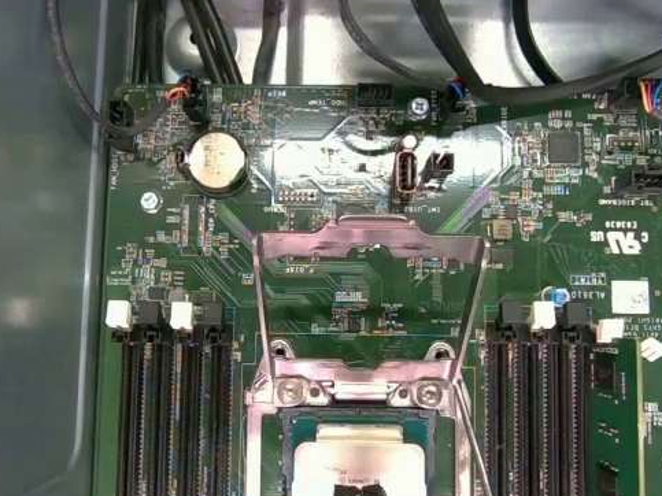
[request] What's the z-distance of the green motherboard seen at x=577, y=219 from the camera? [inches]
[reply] 7.5 inches
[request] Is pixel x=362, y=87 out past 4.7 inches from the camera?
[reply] yes
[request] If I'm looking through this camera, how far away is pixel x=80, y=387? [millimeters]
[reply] 177 millimeters
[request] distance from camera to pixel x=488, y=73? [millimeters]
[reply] 213 millimeters
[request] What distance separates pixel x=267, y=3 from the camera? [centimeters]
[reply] 21.8 centimeters
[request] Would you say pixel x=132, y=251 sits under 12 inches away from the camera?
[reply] yes
